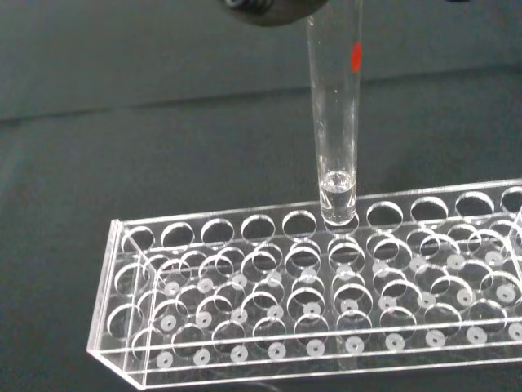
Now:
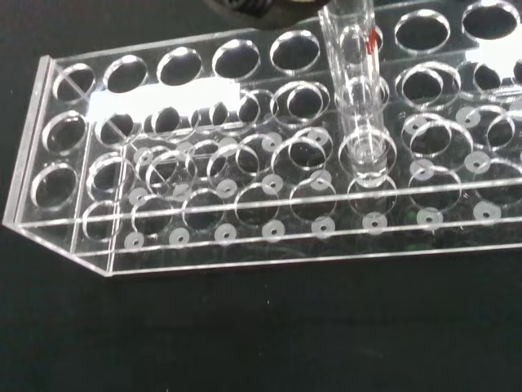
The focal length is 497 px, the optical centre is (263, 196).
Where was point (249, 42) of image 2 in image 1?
[265, 215]
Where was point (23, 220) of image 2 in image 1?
[100, 348]
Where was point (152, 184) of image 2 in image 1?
[181, 313]
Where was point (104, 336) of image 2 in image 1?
out of view
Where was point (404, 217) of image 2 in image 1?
[376, 342]
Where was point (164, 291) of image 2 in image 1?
out of view
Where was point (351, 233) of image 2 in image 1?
[339, 357]
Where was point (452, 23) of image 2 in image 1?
[404, 212]
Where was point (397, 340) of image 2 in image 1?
out of view
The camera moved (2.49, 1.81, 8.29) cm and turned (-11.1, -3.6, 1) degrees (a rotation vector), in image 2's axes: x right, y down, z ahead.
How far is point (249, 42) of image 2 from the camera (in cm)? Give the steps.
Match in image 1: (265, 215)
Lens distortion: small
Without the rotation = (265, 215) rotated by (11.1, 3.6, -1) degrees = (296, 118)
Parallax in y = 118 − 42 = 76 px
Pixels from centre = 118 − 196 = -78 px
Depth = (focal length × move down − pixels from centre × move ahead) / parallax = (497 × 1.81 − (-78) × 8.29) / 76 = (899.57 − (-646.62)) / 76 = 1546.19 / 76 = 20.3 cm
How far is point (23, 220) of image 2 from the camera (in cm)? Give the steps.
Match in image 1: (100, 348)
Lens distortion: small
Without the rotation = (100, 348) rotated by (11.1, 3.6, -1) degrees = (141, 248)
Parallax in x = 141 − 23 = 118 px
Pixels from centre = 141 − 263 = -122 px
Depth = (focal length × move right − pixels from centre × move ahead) / parallax = (497 × 2.49 − (-122) × 8.29) / 118 = (1237.53 − (-1011.38)) / 118 = 2248.91 / 118 = 19.1 cm
